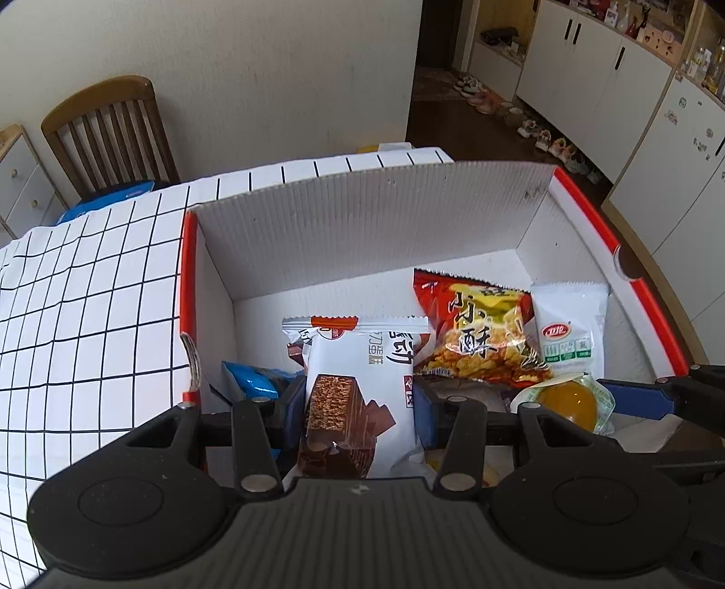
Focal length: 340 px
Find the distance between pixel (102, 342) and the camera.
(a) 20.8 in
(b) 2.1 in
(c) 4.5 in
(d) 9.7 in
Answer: (d) 9.7 in
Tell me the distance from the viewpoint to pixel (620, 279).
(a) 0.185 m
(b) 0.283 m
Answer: (a) 0.185 m
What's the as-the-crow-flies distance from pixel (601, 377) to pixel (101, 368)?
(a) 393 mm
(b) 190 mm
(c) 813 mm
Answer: (a) 393 mm
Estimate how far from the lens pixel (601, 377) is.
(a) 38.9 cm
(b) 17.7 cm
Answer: (b) 17.7 cm
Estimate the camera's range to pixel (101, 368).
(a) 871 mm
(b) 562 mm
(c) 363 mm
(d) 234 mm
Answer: (d) 234 mm
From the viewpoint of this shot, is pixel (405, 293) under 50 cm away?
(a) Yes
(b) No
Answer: (a) Yes
